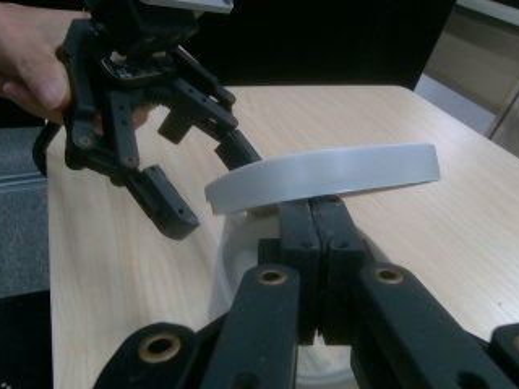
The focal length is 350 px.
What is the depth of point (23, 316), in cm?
33.0
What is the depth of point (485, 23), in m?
1.368
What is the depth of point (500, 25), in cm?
132.0
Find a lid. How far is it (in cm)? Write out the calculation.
Pixel: (330, 174)
Edge pixels: (317, 151), (324, 194)
Size in the image = √((324 - 317)² + (194 - 151)²) = 44 px
Real size ≈ 1.2 cm
Depth = focal length × real size / size in the image = 350 × 1.2 / 44 = 9.5 cm
